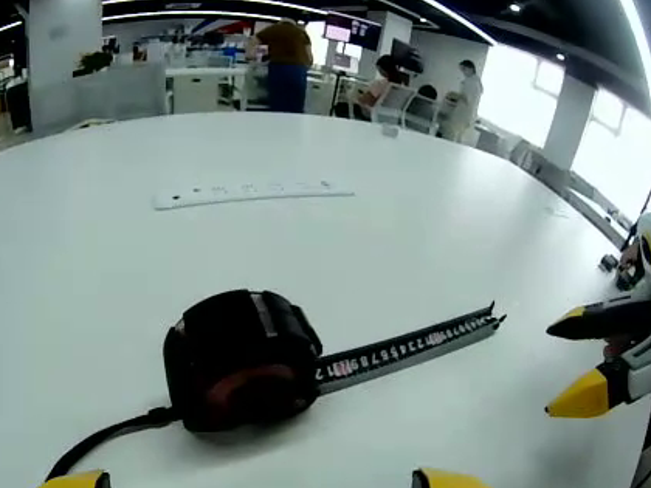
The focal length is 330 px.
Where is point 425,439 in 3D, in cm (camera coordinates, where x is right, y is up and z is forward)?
(7.9, -13.6, 20.1)

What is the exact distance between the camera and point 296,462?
0.169m

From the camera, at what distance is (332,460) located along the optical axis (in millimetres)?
174

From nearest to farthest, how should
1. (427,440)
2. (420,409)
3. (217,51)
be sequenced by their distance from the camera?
1. (427,440)
2. (420,409)
3. (217,51)

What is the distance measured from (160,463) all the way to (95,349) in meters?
0.110

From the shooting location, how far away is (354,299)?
1.018 feet

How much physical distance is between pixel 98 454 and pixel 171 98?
12.146ft

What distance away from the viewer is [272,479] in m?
0.155

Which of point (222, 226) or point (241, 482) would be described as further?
point (222, 226)

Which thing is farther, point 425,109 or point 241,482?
point 425,109

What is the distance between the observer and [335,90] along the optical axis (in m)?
3.946

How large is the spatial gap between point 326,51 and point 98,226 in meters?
4.763

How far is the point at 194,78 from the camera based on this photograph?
308.7cm

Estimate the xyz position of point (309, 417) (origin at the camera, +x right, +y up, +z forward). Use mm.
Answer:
(-9, -115, 198)

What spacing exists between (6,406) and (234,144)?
60.6 centimetres

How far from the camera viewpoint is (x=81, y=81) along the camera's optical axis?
744mm

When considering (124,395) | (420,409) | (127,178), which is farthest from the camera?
(127,178)

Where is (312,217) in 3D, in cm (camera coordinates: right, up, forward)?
(-1.7, 3.5, 43.0)

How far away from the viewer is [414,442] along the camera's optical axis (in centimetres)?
19.7

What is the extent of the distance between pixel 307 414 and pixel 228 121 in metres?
0.804

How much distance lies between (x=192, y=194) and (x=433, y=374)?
371 millimetres

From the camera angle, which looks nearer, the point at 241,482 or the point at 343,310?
the point at 241,482

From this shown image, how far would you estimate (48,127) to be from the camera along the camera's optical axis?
72.7cm
